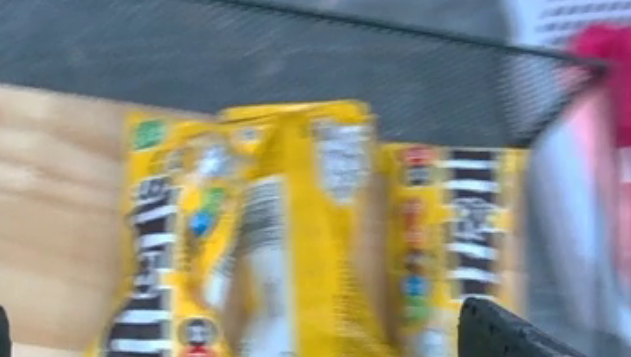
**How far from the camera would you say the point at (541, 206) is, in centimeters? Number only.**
55.6

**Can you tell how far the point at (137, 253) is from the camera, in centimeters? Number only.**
29.6

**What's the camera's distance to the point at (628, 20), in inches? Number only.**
22.7

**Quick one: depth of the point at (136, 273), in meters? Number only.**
0.292

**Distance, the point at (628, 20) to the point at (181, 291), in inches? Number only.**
16.7

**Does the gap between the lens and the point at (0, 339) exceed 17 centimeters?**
No.

